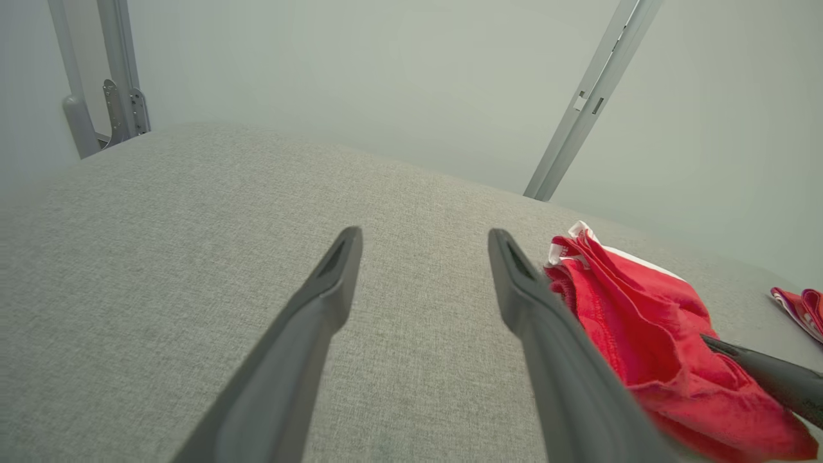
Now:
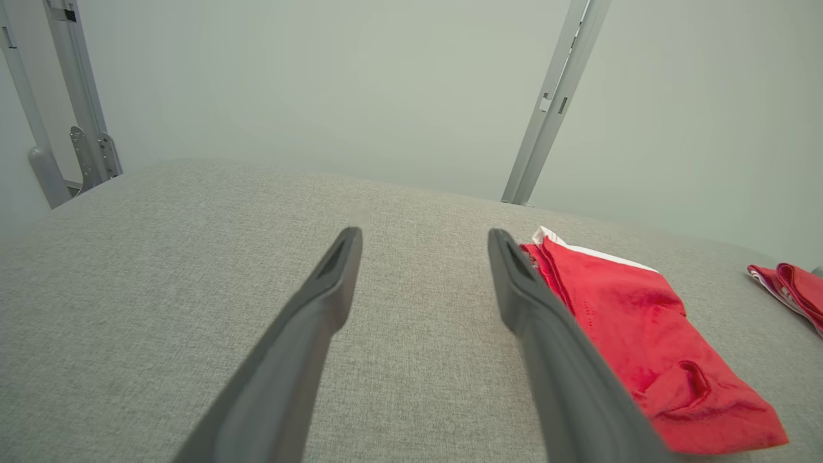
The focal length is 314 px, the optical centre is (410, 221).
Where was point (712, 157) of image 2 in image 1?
[744, 176]
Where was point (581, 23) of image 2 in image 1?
[625, 27]
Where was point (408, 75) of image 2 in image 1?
[444, 59]
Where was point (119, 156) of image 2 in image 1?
[148, 113]
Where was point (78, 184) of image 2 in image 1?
[107, 137]
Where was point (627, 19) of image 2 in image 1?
[676, 23]
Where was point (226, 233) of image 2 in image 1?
[260, 197]
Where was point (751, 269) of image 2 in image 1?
[774, 291]
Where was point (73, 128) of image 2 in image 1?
[107, 81]
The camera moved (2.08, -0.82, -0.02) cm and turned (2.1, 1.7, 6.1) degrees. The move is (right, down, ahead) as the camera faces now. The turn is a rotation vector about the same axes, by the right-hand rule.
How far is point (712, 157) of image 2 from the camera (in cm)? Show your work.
Match in image 1: (744, 176)
Lens distortion: too large to triangulate
Depth by eye ≈ 72.9 cm
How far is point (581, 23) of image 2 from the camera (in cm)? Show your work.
Match in image 1: (625, 27)
Lens distortion: small
With the camera's turn undone = (625, 27) rotated by (-2.1, -1.7, -6.1) degrees = (587, 26)
Parallax in x = 587 − 581 = 6 px, too small to triangulate
Depth by eye ≈ 60.3 cm
